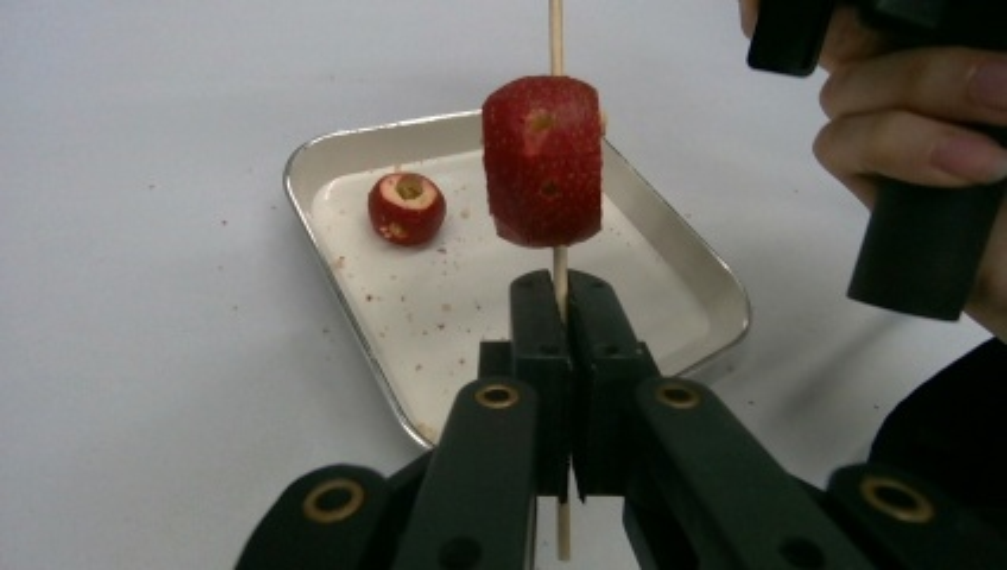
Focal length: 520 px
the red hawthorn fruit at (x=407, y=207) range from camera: 19.0 cm
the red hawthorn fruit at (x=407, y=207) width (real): 2.8 cm
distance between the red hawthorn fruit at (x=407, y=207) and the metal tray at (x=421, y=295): 3.3 cm
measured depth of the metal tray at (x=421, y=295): 18.9 cm
